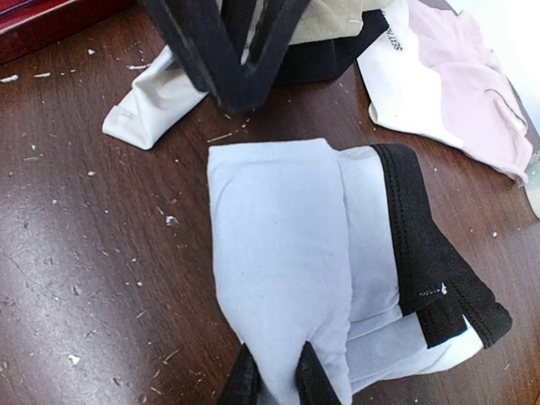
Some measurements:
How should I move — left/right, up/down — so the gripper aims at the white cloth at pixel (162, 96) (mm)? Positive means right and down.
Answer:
-50, -84
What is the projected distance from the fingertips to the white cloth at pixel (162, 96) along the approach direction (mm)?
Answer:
58
